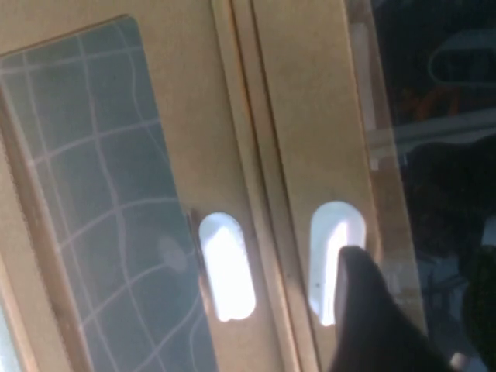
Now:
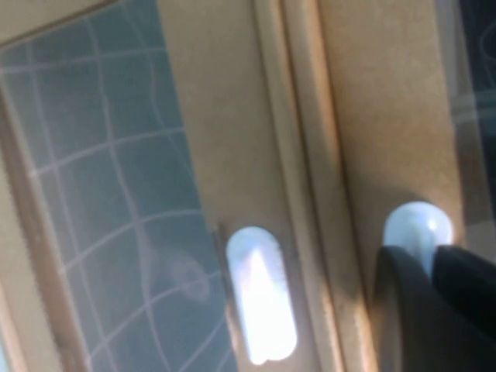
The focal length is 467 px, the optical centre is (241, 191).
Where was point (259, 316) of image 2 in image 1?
[219, 272]
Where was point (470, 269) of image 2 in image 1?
on the gripper
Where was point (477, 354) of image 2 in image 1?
on the gripper
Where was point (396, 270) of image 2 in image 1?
on the gripper
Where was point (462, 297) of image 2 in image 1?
on the gripper
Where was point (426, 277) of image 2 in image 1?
on the gripper
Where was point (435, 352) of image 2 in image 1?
on the gripper
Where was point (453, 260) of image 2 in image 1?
on the gripper
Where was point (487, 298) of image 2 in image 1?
on the gripper
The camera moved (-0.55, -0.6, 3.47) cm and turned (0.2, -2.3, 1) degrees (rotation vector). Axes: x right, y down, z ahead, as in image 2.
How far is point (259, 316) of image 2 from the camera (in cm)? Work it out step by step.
Match in image 1: (219, 272)
Lens distortion: small
With the camera's turn undone = (219, 272) rotated by (-0.2, 2.3, -1) degrees = (239, 274)
Parallax in y = 274 - 316 = -42 px
Pixels from centre = 274 - 191 = 83 px
Depth = (focal length * move down - pixels from centre * move ahead) / parallax = (467 * (-0.6) - 83 * 3.47) / (-42) = (-280.2 - 288.01) / (-42) = -568.21 / (-42) = 13.5 cm
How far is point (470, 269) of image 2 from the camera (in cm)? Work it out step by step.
Match in image 1: it moves with the camera, so can't triangulate
Estimated depth: about 9.7 cm
